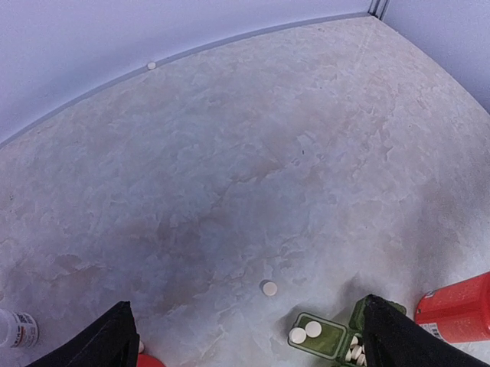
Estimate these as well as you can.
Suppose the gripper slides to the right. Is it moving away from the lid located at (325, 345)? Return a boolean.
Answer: false
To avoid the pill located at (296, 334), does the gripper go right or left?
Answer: left
